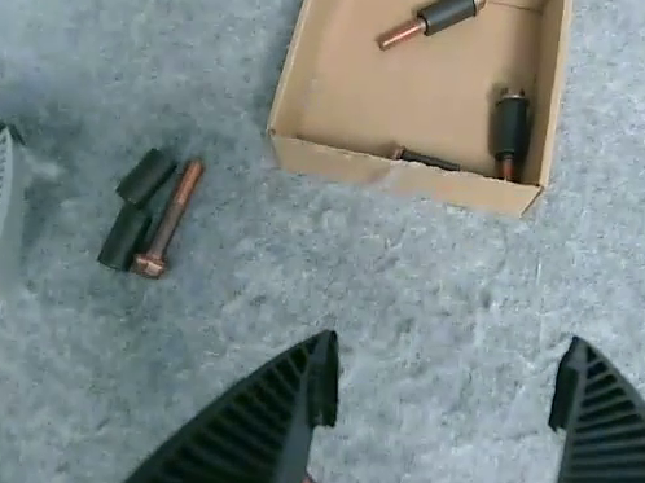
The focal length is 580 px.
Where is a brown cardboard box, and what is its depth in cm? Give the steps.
Position in the image: (395, 174)
Endpoints: (292, 38), (561, 92)
Span in pixels = sqrt((561 - 292)^2 + (92 - 38)^2) = 274 px
Actual span: about 15.1 cm
Distance = focal length * actual span / span in pixels = 580 * 15.1 / 274 = 32.0 cm
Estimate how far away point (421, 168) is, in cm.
30.8
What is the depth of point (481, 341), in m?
0.33
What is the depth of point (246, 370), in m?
0.32
